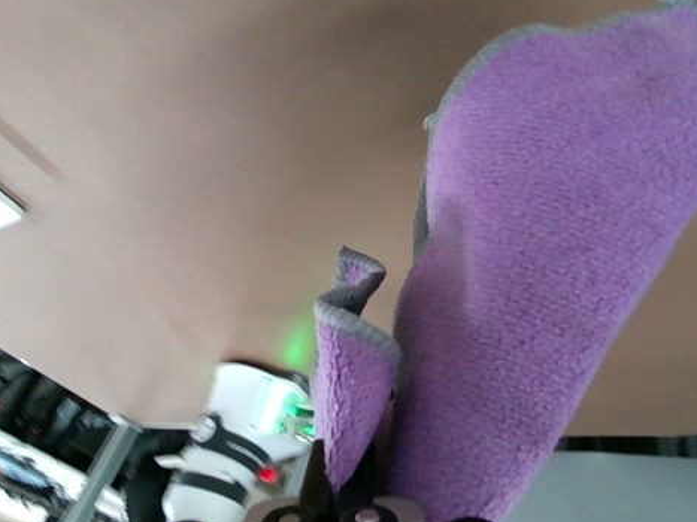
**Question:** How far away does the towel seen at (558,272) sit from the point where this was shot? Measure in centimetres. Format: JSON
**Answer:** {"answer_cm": 15.6}

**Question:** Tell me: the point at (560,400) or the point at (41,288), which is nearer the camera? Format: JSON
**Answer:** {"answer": "point at (560,400)"}

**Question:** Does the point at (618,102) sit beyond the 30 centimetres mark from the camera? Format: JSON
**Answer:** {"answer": false}

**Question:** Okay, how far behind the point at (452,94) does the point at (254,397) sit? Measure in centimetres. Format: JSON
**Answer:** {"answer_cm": 71.9}

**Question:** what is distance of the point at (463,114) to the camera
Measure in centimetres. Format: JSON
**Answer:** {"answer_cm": 18.6}

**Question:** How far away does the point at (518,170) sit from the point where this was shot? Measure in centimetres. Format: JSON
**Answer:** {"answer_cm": 16.9}

